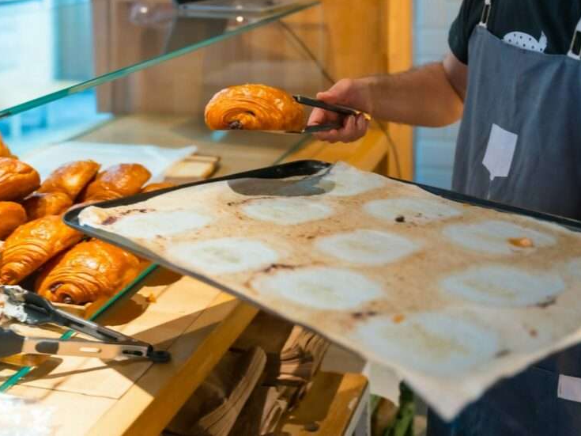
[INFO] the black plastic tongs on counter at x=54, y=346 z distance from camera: 170 centimetres.
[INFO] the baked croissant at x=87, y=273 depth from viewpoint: 182 centimetres.
